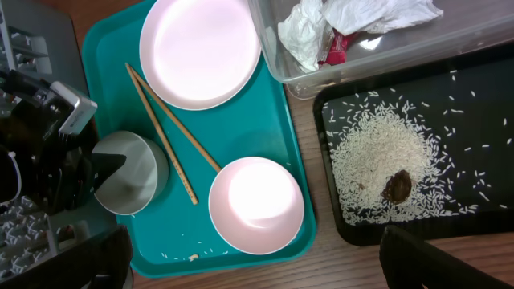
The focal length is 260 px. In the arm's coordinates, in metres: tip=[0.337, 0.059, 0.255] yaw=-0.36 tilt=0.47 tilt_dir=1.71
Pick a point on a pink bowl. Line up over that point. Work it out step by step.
Pink bowl: at (255, 197)
Going straight down, the gripper lands at: (300, 166)
Gap right in the image ≈ -0.060 m
Gap up in the image ≈ -0.045 m
Image right, in the arm's axes = (cos(yaw), sin(yaw)) = (cos(-0.36), sin(-0.36)) = (0.936, -0.352)
Image up, in the arm's axes = (-sin(yaw), cos(yaw)) = (0.352, 0.936)
Move = gap right × image right + gap up × image up = -0.060 × (0.936, -0.352) + (-0.045) × (0.352, 0.936) = (-0.072, -0.021) m
New position = tip + move = (0.337, 0.059) + (-0.072, -0.021) = (0.265, 0.038) m
Distance to move = √((-0.072)² + (-0.021)²) = 0.075 m
Lined up before the move (within 0.02 m)? 0.075 ≥ 0.02, so no
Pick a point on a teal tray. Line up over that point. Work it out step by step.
Teal tray: at (242, 129)
Going straight down, the gripper lands at: (300, 166)
Gap right in the image ≈ -0.083 m
Gap up in the image ≈ 0.048 m
Image right, in the arm's axes = (cos(yaw), sin(yaw)) = (cos(-0.36), sin(-0.36)) = (0.936, -0.352)
Image up, in the arm's axes = (-sin(yaw), cos(yaw)) = (0.352, 0.936)
Move = gap right × image right + gap up × image up = -0.083 × (0.936, -0.352) + 0.048 × (0.352, 0.936) = (-0.061, 0.074) m
New position = tip + move = (0.337, 0.059) + (-0.061, 0.074) = (0.276, 0.133) m
Distance to move = √((-0.061)² + 0.074²) = 0.096 m
Lined up before the move (within 0.02 m)? 0.096 ≥ 0.02, so no
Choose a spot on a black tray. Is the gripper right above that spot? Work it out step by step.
Black tray: at (423, 83)
Going straight down, the gripper lands at: (300, 166)
Gap right in the image ≈ 0.141 m
Gap up in the image ≈ 0.102 m
Image right, in the arm's axes = (cos(yaw), sin(yaw)) = (cos(-0.36), sin(-0.36)) = (0.936, -0.352)
Image up, in the arm's axes = (-sin(yaw), cos(yaw)) = (0.352, 0.936)
Move = gap right × image right + gap up × image up = 0.141 × (0.936, -0.352) + 0.102 × (0.352, 0.936) = (0.168, 0.046) m
New position = tip + move = (0.337, 0.059) + (0.168, 0.046) = (0.505, 0.105) m
Distance to move = √(0.168² + 0.046²) = 0.174 m
Lined up (within 0.02 m)? 0.174 ≥ 0.02, so no
